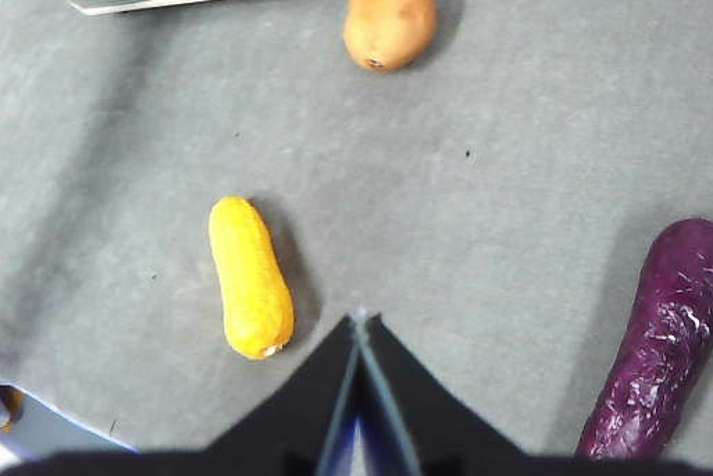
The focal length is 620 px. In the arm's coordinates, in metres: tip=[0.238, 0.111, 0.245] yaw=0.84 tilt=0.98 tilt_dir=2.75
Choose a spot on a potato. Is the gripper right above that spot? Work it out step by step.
Potato: at (389, 11)
Where the gripper would land: (570, 473)
Offset right in the picture ≈ -0.062 m
Offset up in the picture ≈ 0.288 m
Picture right, in the arm's axes = (cos(yaw), sin(yaw)) = (cos(0.84), sin(0.84)) = (0.667, 0.745)
Picture up, in the arm's axes = (-sin(yaw), cos(yaw)) = (-0.745, 0.667)
Move = offset right * picture right + offset up * picture up = -0.062 * (0.667, 0.745) + 0.288 * (-0.745, 0.667) = (-0.256, 0.146) m
Goal = tip + move = (0.238, 0.111) + (-0.256, 0.146) = (-0.018, 0.257) m
Distance to move = sqrt((-0.256)^2 + 0.146^2) = 0.295 m
Lined up (within 0.02 m)? 0.295 >= 0.02, so no
